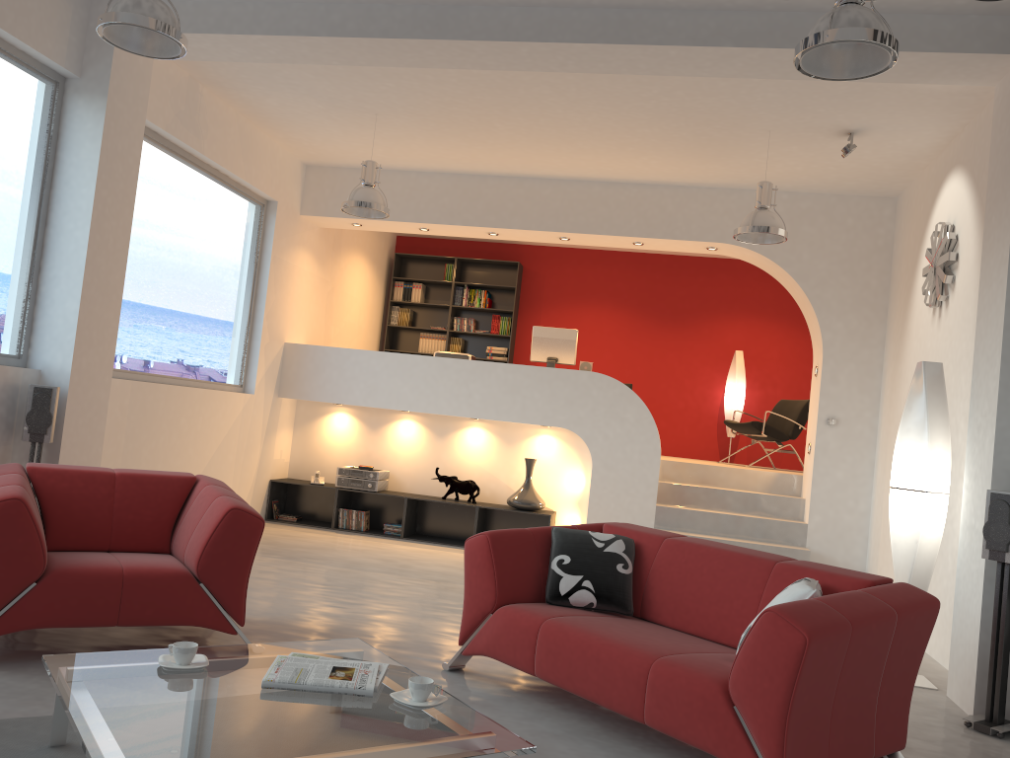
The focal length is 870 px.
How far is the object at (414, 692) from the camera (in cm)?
269.9
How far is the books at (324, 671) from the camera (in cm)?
282.6
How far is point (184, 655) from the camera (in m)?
2.771
